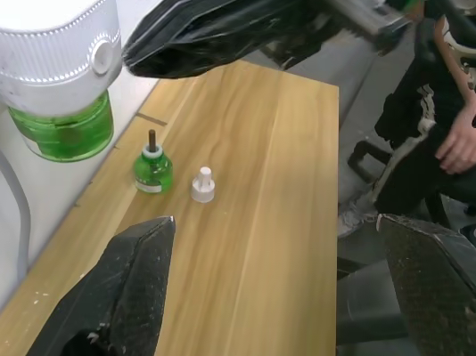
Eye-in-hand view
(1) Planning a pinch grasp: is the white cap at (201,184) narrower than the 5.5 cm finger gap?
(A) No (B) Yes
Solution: B
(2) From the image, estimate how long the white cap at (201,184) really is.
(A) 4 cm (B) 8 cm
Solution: A
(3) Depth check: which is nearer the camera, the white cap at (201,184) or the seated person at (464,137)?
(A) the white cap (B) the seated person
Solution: A
